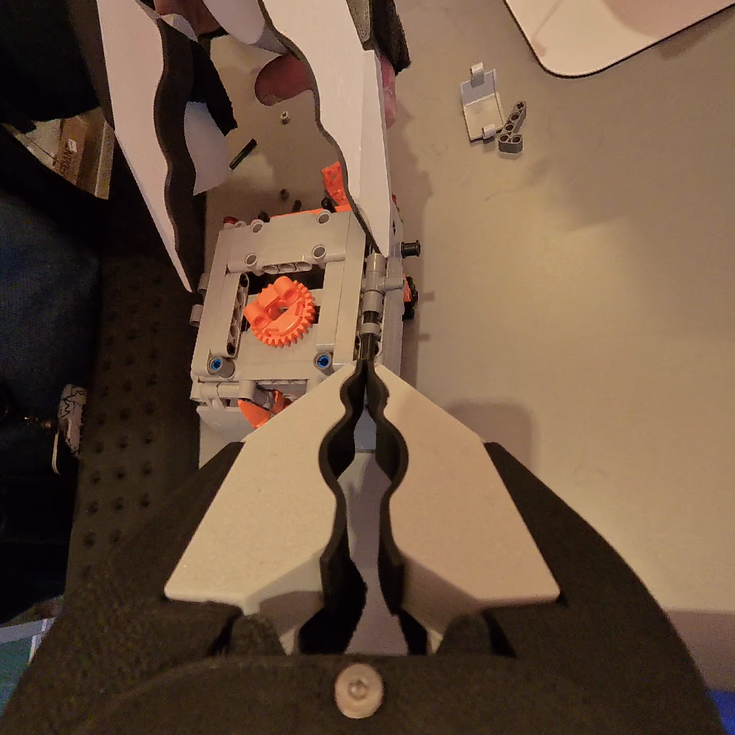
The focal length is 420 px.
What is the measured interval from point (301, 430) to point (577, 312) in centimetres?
19.6

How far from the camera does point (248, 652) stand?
5.2 cm

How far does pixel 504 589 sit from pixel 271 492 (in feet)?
0.15

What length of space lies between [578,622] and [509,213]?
258 mm

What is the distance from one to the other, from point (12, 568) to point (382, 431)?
31.4 centimetres

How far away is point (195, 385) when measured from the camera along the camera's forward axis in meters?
0.18

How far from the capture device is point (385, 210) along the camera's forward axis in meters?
0.16

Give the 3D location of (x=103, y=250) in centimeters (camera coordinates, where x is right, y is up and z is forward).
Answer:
(-23.1, 9.9, 37.1)

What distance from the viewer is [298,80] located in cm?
22.2

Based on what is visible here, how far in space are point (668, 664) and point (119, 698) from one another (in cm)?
7.1

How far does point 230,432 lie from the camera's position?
0.686ft

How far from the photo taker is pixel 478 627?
5.6cm

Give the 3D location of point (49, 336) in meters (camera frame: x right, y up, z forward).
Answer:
(-0.220, 0.019, 0.289)

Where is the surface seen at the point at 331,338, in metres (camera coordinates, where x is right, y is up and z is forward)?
(-0.014, 0.010, 0.161)

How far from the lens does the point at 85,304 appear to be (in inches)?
12.97

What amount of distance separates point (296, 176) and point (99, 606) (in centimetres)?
34.5

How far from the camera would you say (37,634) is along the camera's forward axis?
1.36 meters

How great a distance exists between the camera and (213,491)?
0.08 m
